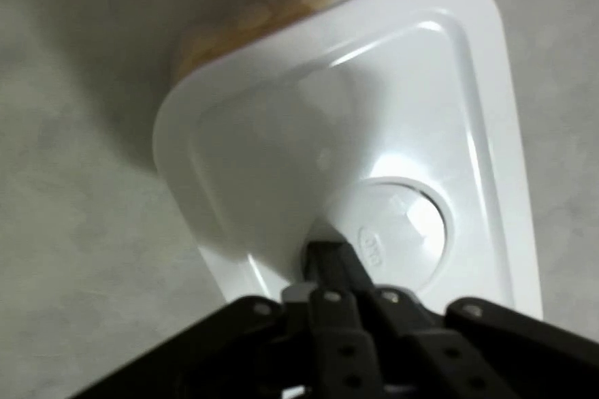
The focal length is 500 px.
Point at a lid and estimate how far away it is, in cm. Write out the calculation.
Position in the image: (340, 133)
Edges: (170, 189), (519, 139)
Size in the image = √((519 - 170)² + (189 - 139)²) = 353 px
Actual size ≈ 11.2 cm
Depth = focal length · actual size / size in the image = 500 · 11.2 / 353 = 15.9 cm
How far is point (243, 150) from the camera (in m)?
0.16
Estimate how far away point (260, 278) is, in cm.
17.7
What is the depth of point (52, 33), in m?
0.28
